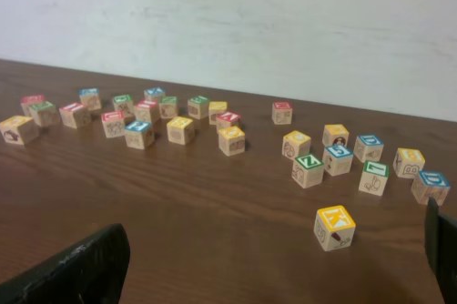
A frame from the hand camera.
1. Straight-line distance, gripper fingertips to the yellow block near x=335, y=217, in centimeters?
My estimate: 22.2 centimeters.
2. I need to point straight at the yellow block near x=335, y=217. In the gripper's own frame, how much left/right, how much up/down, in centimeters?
You'd move 6.5 centimeters to the right and 12.7 centimeters down.
